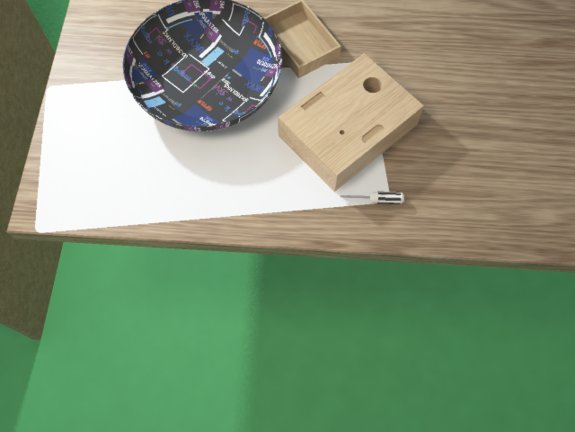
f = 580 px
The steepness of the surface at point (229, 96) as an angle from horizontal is 0°.
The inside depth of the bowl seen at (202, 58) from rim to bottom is 5.4 centimeters.
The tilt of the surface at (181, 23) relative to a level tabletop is 46°.
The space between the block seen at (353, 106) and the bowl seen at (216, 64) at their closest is 2.9 centimeters.
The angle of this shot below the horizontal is 67°.
